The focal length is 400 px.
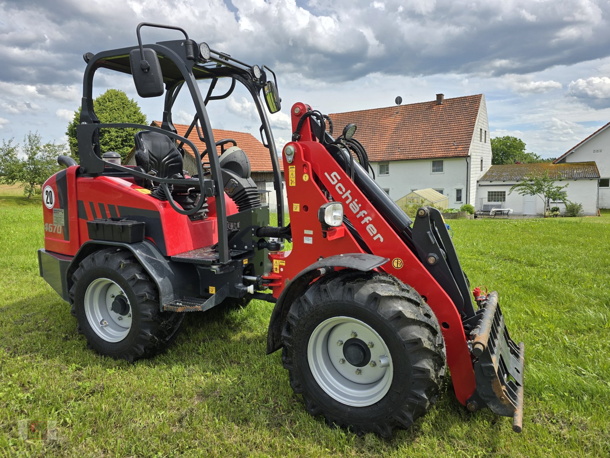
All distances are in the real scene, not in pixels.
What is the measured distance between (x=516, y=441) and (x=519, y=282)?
3918 mm

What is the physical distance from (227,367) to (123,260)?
1354 millimetres

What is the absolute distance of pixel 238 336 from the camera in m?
4.36

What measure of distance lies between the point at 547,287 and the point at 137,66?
570 centimetres

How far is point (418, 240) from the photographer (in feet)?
9.87

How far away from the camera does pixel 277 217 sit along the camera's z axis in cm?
435

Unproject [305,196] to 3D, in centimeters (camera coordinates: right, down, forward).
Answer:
(0, -26, 328)

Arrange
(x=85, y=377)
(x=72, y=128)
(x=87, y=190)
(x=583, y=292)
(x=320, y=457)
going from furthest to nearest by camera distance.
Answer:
(x=72, y=128)
(x=583, y=292)
(x=87, y=190)
(x=85, y=377)
(x=320, y=457)

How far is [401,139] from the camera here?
29344mm

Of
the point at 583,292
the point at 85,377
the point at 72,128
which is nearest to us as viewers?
the point at 85,377

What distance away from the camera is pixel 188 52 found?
3574 millimetres

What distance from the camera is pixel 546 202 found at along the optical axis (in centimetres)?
2977

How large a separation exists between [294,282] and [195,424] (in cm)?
121

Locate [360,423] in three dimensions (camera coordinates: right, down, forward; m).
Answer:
(0.36, 1.28, 2.67)

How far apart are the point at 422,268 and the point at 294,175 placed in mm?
1252

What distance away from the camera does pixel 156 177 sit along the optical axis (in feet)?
12.4

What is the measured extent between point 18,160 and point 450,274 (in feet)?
115

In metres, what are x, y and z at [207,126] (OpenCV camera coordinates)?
(-0.87, -0.92, 3.62)

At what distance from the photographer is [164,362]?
3781 mm

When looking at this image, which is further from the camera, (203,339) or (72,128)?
(72,128)

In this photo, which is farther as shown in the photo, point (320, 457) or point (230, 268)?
point (230, 268)

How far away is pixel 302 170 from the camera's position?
3.29m

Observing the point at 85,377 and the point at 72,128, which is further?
the point at 72,128
